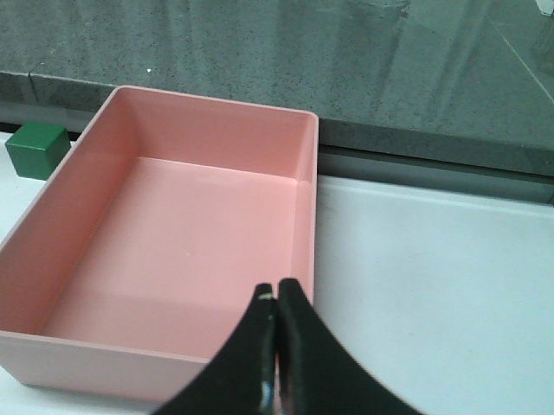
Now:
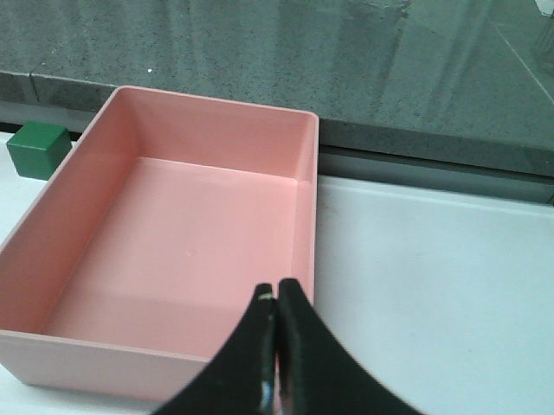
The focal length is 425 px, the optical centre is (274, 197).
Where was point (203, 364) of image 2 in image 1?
[203, 365]
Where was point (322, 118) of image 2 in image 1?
[322, 118]
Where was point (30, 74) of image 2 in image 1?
[29, 74]
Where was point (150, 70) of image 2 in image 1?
[149, 70]
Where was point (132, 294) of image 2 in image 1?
[131, 294]
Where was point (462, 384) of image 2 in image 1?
[462, 384]
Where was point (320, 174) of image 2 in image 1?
[320, 174]
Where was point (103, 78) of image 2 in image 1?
[102, 77]
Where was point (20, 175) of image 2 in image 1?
[19, 175]
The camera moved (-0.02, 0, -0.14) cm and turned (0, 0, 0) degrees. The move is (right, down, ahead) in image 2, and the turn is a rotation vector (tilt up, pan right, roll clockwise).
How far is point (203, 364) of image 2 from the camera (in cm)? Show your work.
Same point in image 1: (203, 365)
Lens distortion: small
With the camera's turn undone = (203, 365) rotated by (0, 0, 0) degrees = (203, 365)
Parallax in y = 365 - 364 = 1 px, too small to triangulate
Depth ≈ 27.8 cm
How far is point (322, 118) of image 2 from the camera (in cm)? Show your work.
Same point in image 1: (322, 118)
Lens distortion: small
With the camera's turn undone = (322, 118) rotated by (0, 0, 0) degrees = (322, 118)
Parallax in x = 322 - 322 = 0 px, too small to triangulate
Depth ≈ 52.2 cm
